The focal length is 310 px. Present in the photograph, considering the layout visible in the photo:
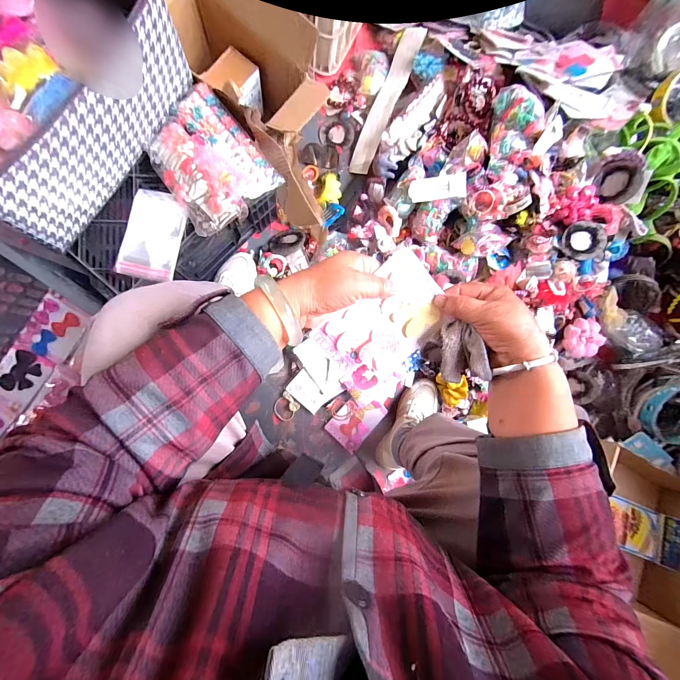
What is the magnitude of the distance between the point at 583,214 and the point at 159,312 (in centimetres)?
94.2

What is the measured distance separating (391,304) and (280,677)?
0.279 m

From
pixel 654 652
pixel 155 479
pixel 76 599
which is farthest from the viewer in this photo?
pixel 654 652

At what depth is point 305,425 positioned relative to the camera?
76.8 cm

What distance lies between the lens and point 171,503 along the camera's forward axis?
0.742 feet

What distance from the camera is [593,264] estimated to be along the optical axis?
78.3 centimetres

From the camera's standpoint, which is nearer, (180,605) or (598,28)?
(180,605)

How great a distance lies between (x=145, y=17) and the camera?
1.395 ft

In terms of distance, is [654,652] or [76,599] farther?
[654,652]

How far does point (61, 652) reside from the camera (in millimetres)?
129

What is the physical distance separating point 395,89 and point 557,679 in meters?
1.062

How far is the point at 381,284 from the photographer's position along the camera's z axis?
30.0 centimetres

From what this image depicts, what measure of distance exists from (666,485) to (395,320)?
2.882ft

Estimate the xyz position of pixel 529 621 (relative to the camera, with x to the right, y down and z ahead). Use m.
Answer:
(0.136, 0.202, 0.219)

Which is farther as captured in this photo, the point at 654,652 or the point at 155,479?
the point at 654,652

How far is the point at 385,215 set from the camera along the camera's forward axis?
0.803 metres

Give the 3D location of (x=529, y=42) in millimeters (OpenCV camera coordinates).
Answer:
(500, -788, 808)

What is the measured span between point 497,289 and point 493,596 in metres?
0.270

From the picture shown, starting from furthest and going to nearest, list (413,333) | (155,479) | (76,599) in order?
(413,333) > (155,479) > (76,599)

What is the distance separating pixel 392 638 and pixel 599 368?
101.2 cm

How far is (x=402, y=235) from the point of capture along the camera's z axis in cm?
82.9

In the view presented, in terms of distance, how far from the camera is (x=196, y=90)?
1.907 feet

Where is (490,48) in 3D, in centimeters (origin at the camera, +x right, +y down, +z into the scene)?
(38.4, -74.5, 78.1)
